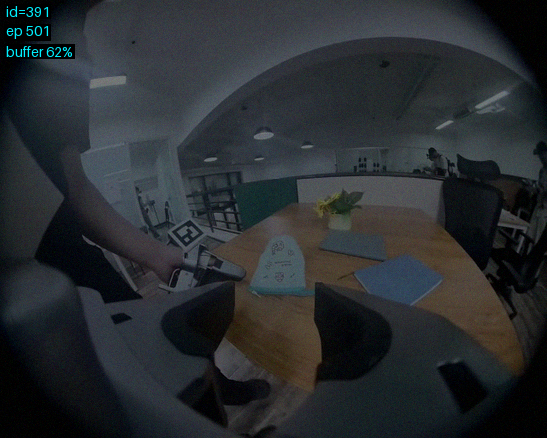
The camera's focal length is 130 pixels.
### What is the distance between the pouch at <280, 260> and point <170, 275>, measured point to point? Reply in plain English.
26.7 cm or so.

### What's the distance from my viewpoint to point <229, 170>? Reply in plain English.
About 509.6 cm.

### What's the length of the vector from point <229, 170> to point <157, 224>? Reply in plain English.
Roughly 340.6 cm.

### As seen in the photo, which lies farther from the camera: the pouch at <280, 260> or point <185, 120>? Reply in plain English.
I'd go with point <185, 120>.

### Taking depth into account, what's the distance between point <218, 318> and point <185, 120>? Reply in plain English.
It comes to 313.3 cm.

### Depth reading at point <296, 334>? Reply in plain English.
It's 18.9 cm away.

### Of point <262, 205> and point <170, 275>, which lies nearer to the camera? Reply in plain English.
Looks like point <170, 275>.

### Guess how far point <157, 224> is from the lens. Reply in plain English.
The depth is 328.0 cm.

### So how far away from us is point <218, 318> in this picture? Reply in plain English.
Approximately 6.7 cm.

